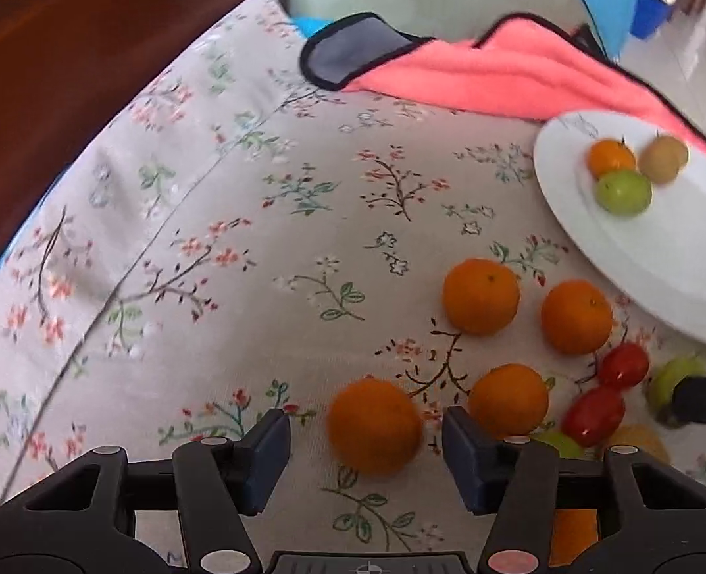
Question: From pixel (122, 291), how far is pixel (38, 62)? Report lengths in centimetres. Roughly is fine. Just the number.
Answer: 12

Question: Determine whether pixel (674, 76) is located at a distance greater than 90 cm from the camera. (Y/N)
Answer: Y

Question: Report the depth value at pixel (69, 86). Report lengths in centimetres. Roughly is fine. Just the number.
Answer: 20

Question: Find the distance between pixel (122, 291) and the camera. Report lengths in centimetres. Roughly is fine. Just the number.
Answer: 21

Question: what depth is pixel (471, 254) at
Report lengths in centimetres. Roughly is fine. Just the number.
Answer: 23

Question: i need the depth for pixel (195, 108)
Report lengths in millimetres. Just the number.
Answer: 261

